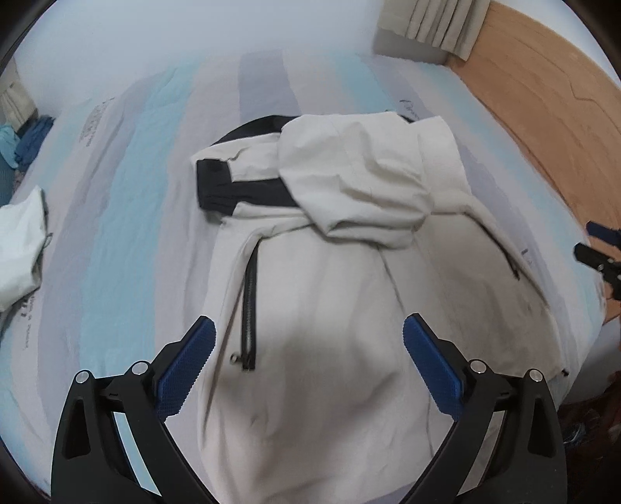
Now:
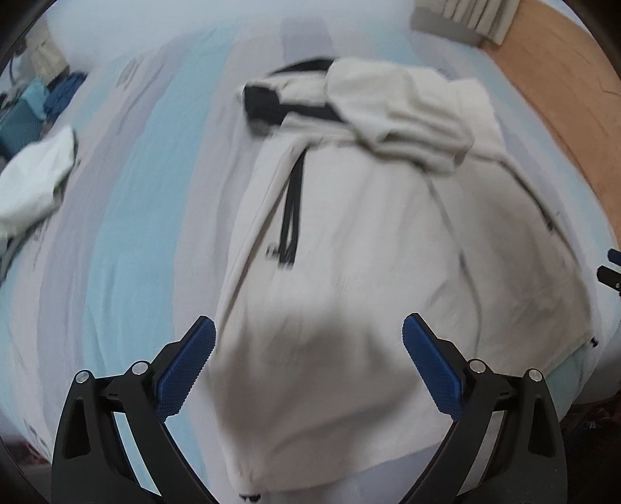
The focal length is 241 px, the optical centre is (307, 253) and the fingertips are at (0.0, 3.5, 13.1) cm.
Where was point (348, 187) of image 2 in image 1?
[300, 285]
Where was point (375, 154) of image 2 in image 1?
[328, 239]
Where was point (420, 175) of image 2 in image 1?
[374, 255]
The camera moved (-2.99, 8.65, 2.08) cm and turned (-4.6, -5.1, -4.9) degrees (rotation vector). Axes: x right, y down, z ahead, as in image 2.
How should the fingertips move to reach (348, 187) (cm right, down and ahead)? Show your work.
In image 1: (300, 285)
Lens distortion: small
With the camera's turn undone = (300, 285) rotated by (4.6, 5.1, 4.9) degrees = (320, 266)
Parallax in y = 266 − 187 = 79 px
Pixels from centre = 266 − 253 = 13 px
Depth = (focal length × move down − pixels from centre × move ahead) ÷ parallax = (241 × 8.65 − 13 × 2.08) ÷ 79 = (2084.65 − 27.04) ÷ 79 = 2057.61 ÷ 79 = 26.0 cm
Right of the camera ≈ 4.6 cm
Down from the camera ≈ -7.4 cm
From the fingertips = (right, down, depth) − fingertips = (4.6, -7.4, 26.0) − (0.0, 3.5, 13.1) = (4.6, -10.9, 12.9) cm
Would the fingertips close on that exact spot? no
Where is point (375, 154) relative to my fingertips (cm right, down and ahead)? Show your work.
In image 1: (328, 239)
Lens distortion: too large to triangulate
Depth by eye ≈ 28.0 cm
Right of the camera ≈ 8.6 cm
Down from the camera ≈ -12.6 cm
From the fingertips = (right, down, depth) − fingertips = (8.6, -12.6, 28.0) − (0.0, 3.5, 13.1) = (8.6, -16.1, 14.9) cm
Would the fingertips close on that exact spot? no
